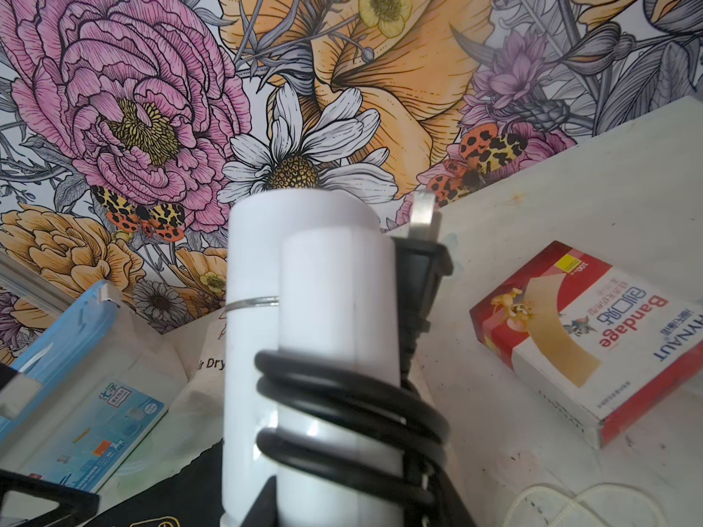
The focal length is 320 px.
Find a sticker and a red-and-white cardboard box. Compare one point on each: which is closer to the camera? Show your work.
Sticker: at (94, 439), depth ~ 49.2 cm
Red-and-white cardboard box: at (599, 339), depth ~ 23.9 cm
Depths: 23.9 < 49.2
Closer to the camera: red-and-white cardboard box
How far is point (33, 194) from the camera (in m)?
0.571
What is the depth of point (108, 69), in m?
0.435
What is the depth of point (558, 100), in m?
0.426
